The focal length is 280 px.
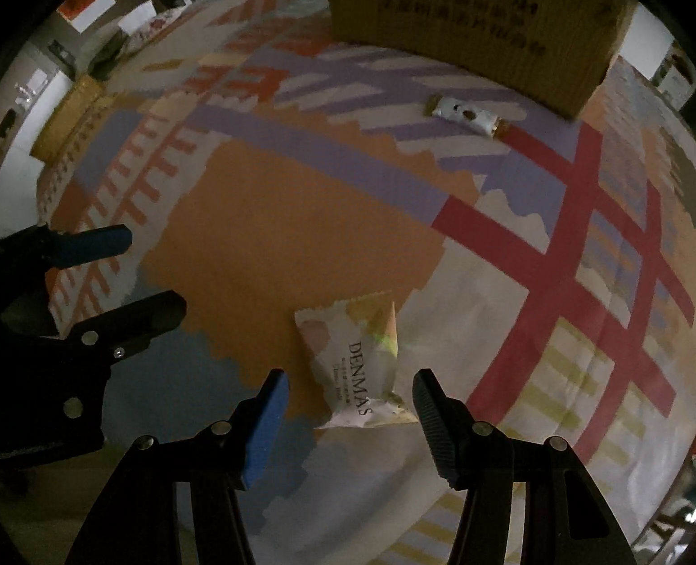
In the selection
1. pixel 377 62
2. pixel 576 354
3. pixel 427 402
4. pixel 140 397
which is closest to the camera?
pixel 427 402

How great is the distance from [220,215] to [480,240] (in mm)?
165

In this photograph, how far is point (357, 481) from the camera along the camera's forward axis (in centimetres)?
12.5

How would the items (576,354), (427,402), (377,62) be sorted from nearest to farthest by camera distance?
(427,402) < (576,354) < (377,62)

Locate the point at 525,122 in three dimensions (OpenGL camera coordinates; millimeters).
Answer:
(134, 125, -153)

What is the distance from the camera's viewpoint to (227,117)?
197 mm

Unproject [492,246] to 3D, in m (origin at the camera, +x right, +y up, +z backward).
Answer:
(0.080, 0.021, -0.140)

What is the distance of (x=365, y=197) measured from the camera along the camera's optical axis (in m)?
0.157

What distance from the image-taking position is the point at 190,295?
16.4 centimetres

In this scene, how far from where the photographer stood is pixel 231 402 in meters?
0.145

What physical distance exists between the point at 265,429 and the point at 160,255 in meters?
0.164

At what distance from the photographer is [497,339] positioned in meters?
0.129

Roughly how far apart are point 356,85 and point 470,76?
0.323 feet

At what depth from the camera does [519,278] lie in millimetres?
134

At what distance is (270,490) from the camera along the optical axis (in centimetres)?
13.0

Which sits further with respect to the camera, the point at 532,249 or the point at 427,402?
the point at 532,249

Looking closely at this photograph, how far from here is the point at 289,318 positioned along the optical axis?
15.0 centimetres

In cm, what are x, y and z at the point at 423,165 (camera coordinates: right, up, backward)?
(4.6, 7.3, -15.6)

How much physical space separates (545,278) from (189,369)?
0.228 metres

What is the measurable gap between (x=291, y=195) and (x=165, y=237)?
0.352 ft

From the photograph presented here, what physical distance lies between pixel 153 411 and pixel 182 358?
57 millimetres

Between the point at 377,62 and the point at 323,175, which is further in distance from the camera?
the point at 377,62

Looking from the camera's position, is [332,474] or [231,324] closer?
[332,474]
